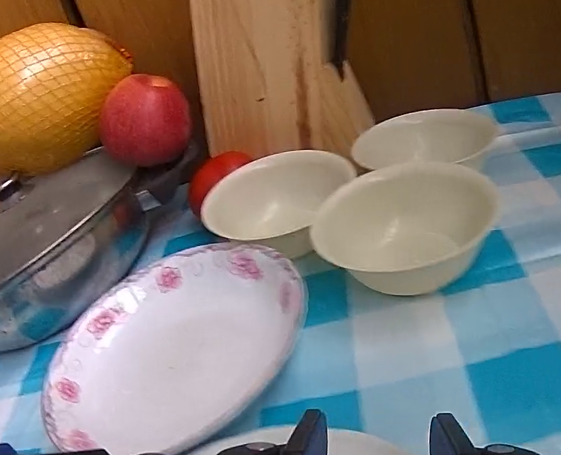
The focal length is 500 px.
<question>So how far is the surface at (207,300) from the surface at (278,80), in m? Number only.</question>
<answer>0.195</answer>
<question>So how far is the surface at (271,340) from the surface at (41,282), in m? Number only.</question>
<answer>0.196</answer>
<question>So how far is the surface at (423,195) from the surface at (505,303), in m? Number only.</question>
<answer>0.098</answer>
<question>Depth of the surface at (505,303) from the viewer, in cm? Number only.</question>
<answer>26.9</answer>
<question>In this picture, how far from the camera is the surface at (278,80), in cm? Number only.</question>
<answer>42.0</answer>
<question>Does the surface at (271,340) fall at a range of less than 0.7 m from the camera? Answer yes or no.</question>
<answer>Yes</answer>
